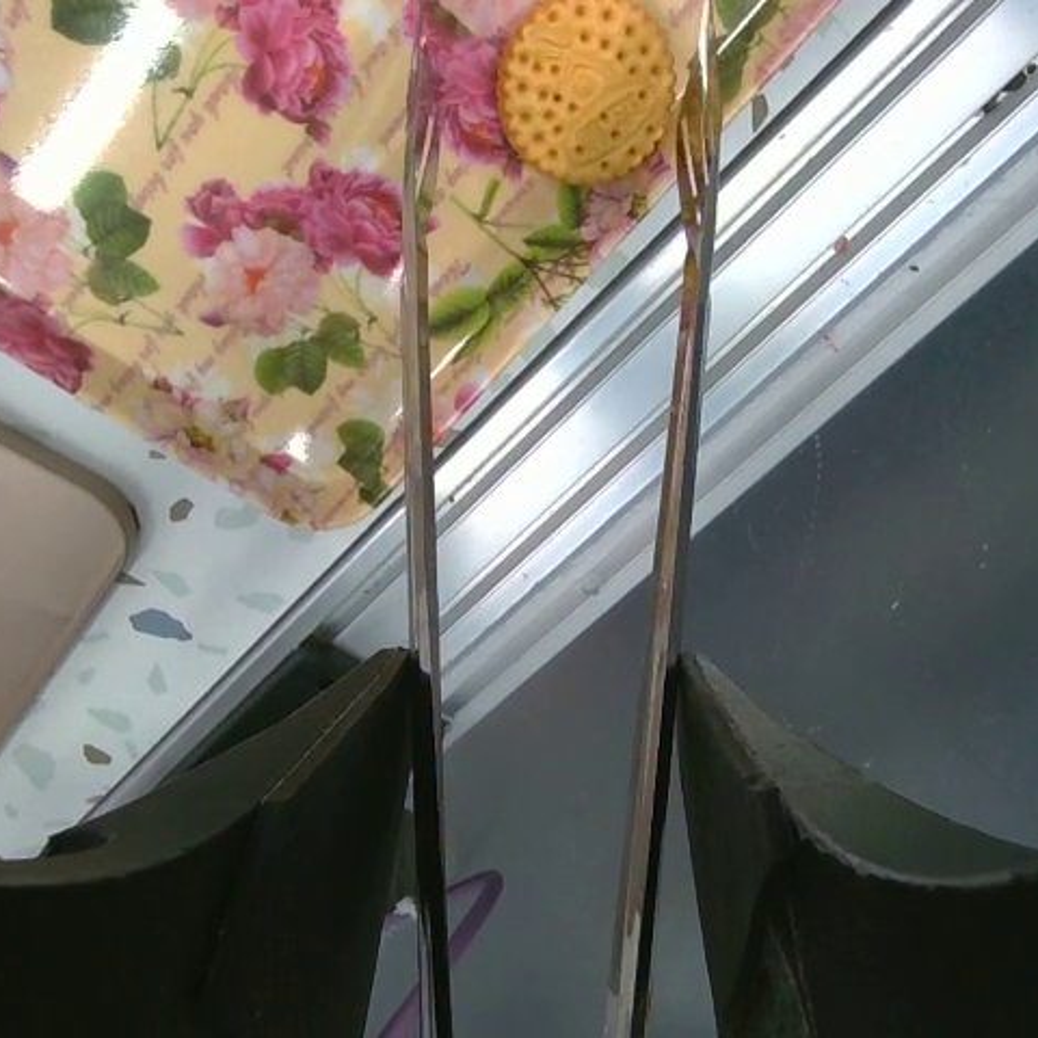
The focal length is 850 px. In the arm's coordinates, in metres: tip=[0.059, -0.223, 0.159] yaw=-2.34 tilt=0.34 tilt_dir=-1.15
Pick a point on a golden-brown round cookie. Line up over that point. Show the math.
Golden-brown round cookie: at (587, 70)
Where the gripper would land: (500, 371)
Offset right in the image ~ 0.025 m
Offset up in the image ~ 0.089 m
Image right, in the arm's axes = (cos(yaw), sin(yaw)) = (cos(-2.34), sin(-2.34)) = (-0.696, -0.718)
Image up, in the arm's axes = (-sin(yaw), cos(yaw)) = (0.718, -0.696)
Move = offset right * image right + offset up * image up = 0.025 * (-0.696, -0.718) + 0.089 * (0.718, -0.696) = (0.047, -0.080) m
New position = tip + move = (0.059, -0.223) + (0.047, -0.080) = (0.106, -0.303) m
Distance to move = sqrt(0.047**2 + (-0.080)**2) = 0.093 m
Lined up before moving (within 0.02 m)? 0.093 >= 0.02, so no
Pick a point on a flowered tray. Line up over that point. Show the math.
Flowered tray: at (145, 189)
Where the gripper would land: (500, 371)
Offset right in the image ~ -0.095 m
Offset up in the image ~ 0.060 m
Image right, in the arm's axes = (cos(yaw), sin(yaw)) = (cos(-2.34), sin(-2.34)) = (-0.696, -0.718)
Image up, in the arm's axes = (-sin(yaw), cos(yaw)) = (0.718, -0.696)
Move = offset right * image right + offset up * image up = -0.095 * (-0.696, -0.718) + 0.060 * (0.718, -0.696) = (0.109, 0.026) m
New position = tip + move = (0.059, -0.223) + (0.109, 0.026) = (0.168, -0.197) m
Distance to move = sqrt(0.109**2 + 0.026**2) = 0.112 m
Lined up before moving (within 0.02 m)? 0.112 >= 0.02, so no
